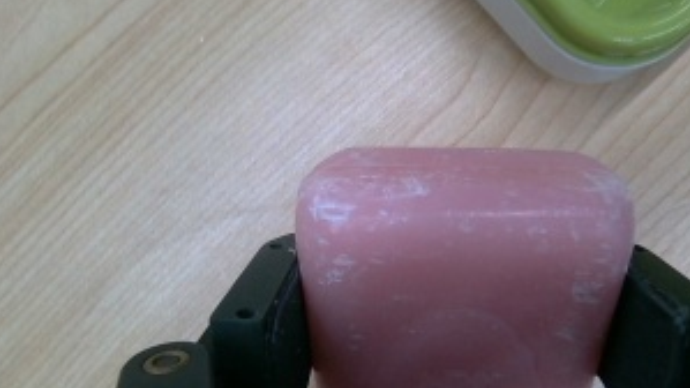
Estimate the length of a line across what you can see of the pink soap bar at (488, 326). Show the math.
True size ≈ 5.0 cm
Edges: (310, 326), (605, 326)
Apparent size = 605 − 310 = 295 px
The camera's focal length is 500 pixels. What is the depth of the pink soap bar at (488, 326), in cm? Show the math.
Distance = focal length × true size ÷ apparent size = 500 × 5.0 ÷ 295 = 8.5 cm
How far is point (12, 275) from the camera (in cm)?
15.3
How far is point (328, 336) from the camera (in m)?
0.086
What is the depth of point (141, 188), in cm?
14.9
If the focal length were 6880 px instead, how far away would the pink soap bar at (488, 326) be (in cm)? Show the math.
Distance = focal length × true size ÷ apparent size = 6880 × 5.0 ÷ 295 = 116.6 cm
